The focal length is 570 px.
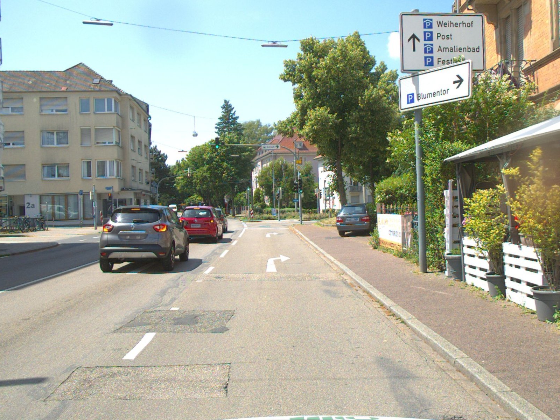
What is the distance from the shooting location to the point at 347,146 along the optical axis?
121 feet

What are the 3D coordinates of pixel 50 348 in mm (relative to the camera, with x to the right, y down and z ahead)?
(-2600, 1501, 6546)

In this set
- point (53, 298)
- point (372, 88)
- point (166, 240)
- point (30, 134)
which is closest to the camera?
point (53, 298)

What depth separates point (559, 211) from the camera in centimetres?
668

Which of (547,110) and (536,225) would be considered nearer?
(536,225)

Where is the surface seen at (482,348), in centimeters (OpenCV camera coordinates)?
(214, 139, 588)

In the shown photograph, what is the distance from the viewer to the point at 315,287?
1112 centimetres

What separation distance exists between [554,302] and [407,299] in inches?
107

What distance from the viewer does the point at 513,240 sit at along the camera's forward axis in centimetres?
804

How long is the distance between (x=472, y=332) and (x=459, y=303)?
1797 millimetres

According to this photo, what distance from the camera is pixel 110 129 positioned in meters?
54.5

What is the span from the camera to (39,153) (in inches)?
2124

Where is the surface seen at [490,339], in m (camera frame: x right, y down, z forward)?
(2.37, 1.39, 6.27)

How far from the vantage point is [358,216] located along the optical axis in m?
26.5

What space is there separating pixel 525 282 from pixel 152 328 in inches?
201

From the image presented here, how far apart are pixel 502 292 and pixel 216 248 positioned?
597 inches

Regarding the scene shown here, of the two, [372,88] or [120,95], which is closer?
[372,88]

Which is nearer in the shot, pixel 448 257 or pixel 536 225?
pixel 536 225

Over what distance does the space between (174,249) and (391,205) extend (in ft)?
48.4

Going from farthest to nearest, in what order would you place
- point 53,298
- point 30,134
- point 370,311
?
1. point 30,134
2. point 53,298
3. point 370,311

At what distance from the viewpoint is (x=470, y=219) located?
8921 mm

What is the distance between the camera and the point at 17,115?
5377cm

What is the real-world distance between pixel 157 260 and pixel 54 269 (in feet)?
10.9
